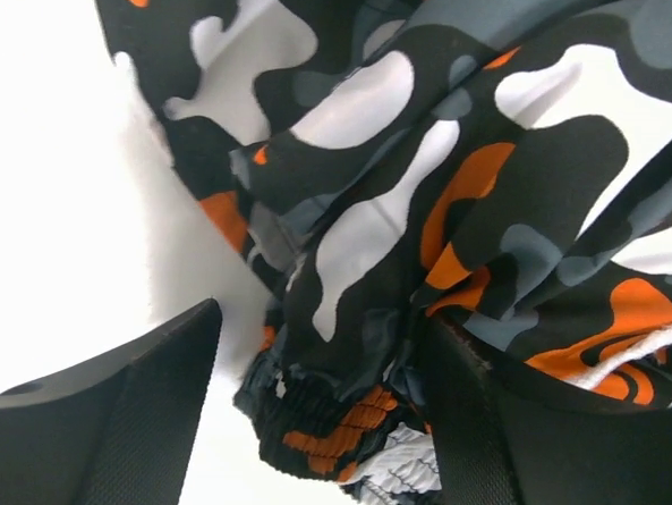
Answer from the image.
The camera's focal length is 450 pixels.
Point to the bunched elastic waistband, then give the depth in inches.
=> column 333, row 436, 5.6 inches
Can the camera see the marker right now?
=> No.
